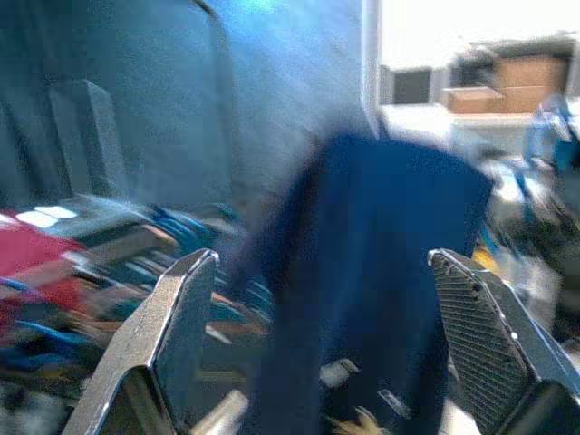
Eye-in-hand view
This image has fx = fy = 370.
depth reading for the spot at pixel <527, 337> - 0.072 meters
depth reading for the spot at pixel <465, 389> - 0.088 meters
depth reading for the spot at pixel <82, 410> - 0.065 meters
depth reading for the spot at pixel <181, 343> - 0.080 meters
depth reading for the spot at pixel <192, 339> - 0.086 meters
depth reading for the spot at pixel <503, 327> - 0.075 meters
distance from camera to the spot at pixel <503, 333> - 0.075 meters
spatial distance the spot at pixel <465, 389> to the spot at pixel <503, 333> - 0.022 meters
